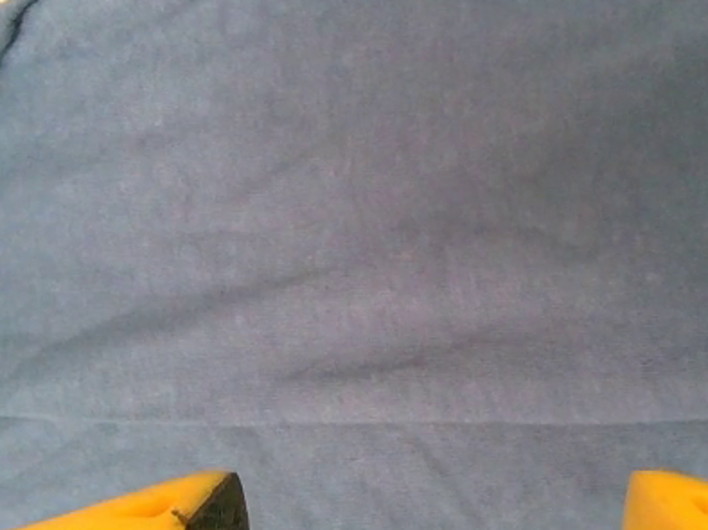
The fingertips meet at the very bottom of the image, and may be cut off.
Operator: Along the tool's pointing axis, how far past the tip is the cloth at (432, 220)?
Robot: Roughly 0.075 meters
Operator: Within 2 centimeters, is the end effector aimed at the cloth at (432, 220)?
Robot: Yes
